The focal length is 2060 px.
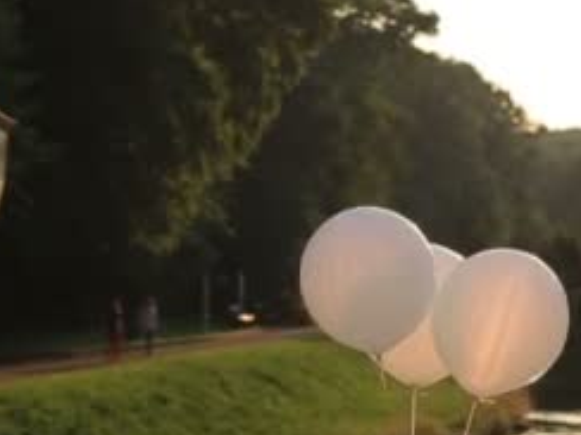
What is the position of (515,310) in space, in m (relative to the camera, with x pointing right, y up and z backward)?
(1.16, -0.48, -10.64)

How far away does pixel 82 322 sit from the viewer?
56692mm

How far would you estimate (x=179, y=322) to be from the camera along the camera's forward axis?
65.8m

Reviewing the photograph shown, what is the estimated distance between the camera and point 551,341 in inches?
427

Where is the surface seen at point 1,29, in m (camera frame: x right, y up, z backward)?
(-4.50, 2.93, -32.15)

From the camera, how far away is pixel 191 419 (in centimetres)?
3702

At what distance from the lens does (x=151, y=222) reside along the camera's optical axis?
4226 centimetres

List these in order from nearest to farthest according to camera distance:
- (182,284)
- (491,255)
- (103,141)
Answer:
(491,255) < (103,141) < (182,284)

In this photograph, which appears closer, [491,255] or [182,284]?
[491,255]

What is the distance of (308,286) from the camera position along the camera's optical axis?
11861 millimetres

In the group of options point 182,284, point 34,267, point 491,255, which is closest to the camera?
point 491,255

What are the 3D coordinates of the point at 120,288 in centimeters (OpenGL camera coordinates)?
(-464, -195, -5607)

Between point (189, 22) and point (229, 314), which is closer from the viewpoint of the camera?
point (189, 22)

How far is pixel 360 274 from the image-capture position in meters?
11.4

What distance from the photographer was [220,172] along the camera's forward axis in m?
44.5

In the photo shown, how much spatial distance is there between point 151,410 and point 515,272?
25855mm

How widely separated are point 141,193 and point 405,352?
96.4ft

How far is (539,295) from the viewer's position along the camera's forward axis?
1064cm

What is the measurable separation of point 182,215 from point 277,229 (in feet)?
77.7

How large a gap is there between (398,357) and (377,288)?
43.3 inches

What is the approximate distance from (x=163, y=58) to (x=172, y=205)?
139 inches

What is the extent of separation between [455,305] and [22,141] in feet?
77.2

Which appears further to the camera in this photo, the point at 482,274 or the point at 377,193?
the point at 377,193
